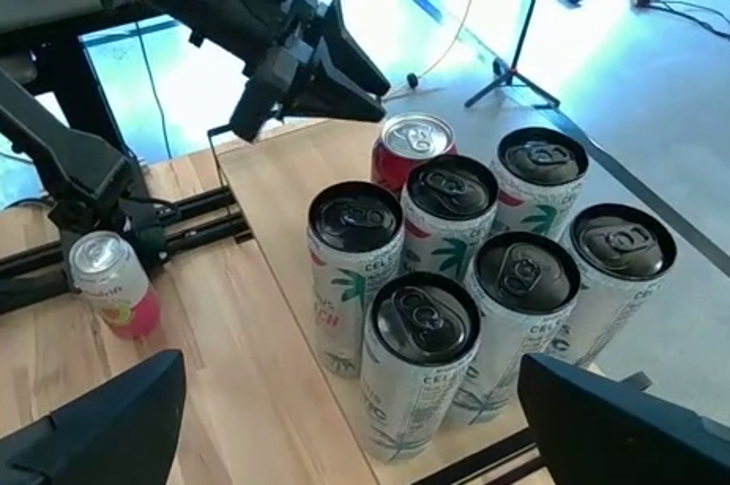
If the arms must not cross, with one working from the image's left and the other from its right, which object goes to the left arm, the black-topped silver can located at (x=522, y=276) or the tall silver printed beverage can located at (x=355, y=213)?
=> the tall silver printed beverage can
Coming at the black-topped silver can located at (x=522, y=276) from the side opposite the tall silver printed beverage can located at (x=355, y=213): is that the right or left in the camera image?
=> right
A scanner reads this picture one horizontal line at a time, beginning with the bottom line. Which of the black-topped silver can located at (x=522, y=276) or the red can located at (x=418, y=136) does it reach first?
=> the black-topped silver can
